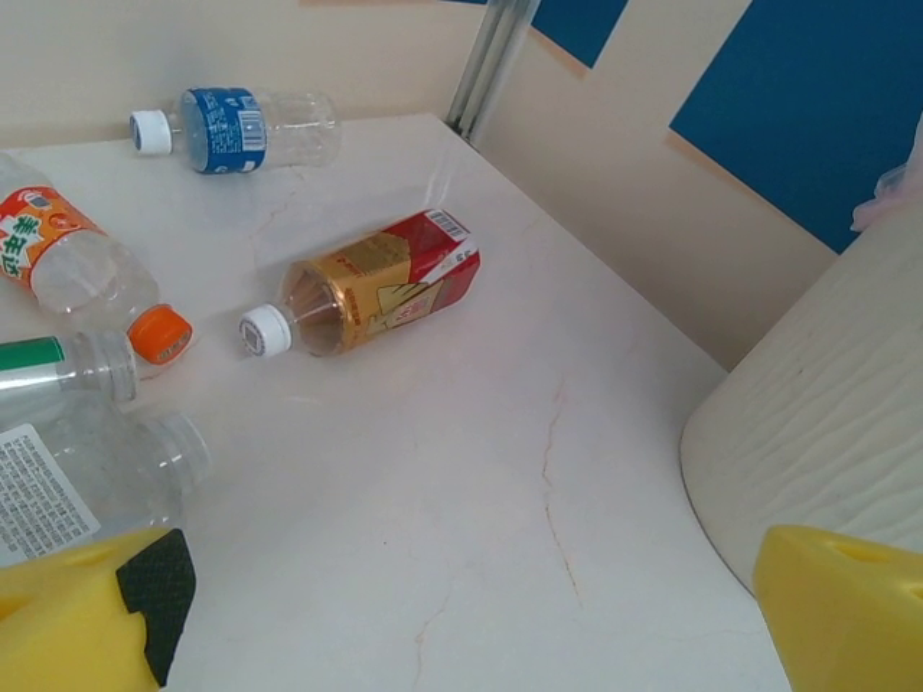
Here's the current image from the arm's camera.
Q: from the fingertips to the blue-labelled bottle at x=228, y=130, what's the x, y, z offset in cm? axes are x right, y down, z forward.
A: (-18.1, -20.0, 34.0)
